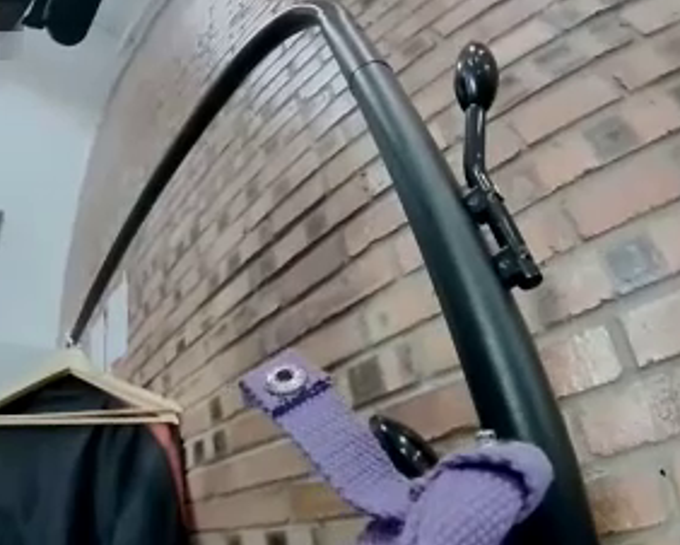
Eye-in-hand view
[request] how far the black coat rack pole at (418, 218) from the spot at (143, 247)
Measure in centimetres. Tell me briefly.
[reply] Around 113.9 centimeters.
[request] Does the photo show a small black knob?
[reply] Yes
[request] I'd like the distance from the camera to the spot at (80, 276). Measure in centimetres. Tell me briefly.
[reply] Looks like 180.8 centimeters.
